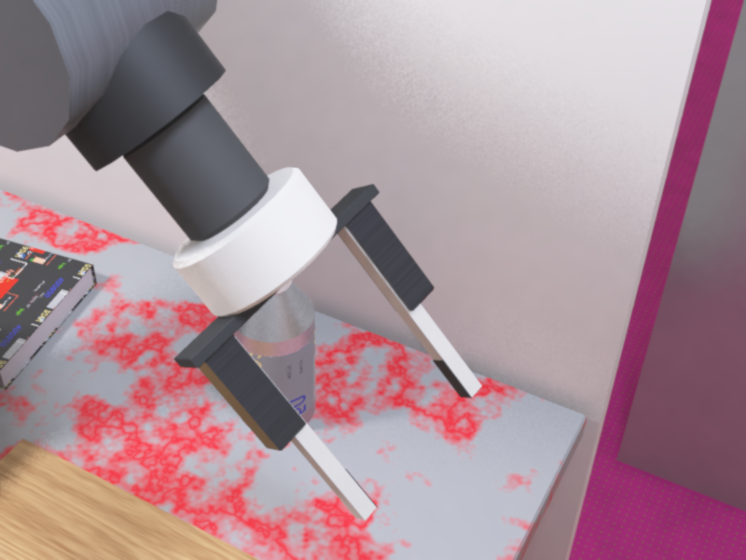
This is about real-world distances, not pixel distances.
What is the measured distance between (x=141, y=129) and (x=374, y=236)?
137 millimetres

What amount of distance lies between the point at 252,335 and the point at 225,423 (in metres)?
0.111

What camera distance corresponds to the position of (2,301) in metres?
0.948

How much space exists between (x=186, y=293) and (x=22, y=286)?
0.142m

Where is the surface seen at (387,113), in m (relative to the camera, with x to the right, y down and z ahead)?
(0.011, -0.126, 0.824)

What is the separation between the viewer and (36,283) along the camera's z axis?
0.966 m

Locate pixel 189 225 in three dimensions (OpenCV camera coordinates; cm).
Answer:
(-8.4, -2.5, 50.1)

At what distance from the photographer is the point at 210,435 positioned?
0.873 meters

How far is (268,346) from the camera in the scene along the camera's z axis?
808 millimetres

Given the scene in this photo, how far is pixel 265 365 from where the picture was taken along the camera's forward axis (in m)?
0.822

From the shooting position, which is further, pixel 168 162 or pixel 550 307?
pixel 550 307

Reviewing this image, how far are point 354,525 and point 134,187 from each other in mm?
398

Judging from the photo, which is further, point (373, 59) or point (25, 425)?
point (25, 425)

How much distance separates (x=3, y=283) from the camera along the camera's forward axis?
3.166ft

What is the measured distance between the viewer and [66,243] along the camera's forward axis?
104.6 cm

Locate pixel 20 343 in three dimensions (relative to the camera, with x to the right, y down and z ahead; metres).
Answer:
(-0.294, 0.053, 0.910)

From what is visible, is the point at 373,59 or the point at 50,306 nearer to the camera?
the point at 373,59

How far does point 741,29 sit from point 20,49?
1.081 meters

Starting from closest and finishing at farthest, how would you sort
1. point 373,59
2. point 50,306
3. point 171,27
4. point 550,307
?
point 171,27 → point 373,59 → point 550,307 → point 50,306

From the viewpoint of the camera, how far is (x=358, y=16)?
2.574ft

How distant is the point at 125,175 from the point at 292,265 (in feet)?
1.851

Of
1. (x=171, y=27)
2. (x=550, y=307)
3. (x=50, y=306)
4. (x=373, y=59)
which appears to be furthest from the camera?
(x=50, y=306)

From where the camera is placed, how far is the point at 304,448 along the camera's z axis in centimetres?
52.8
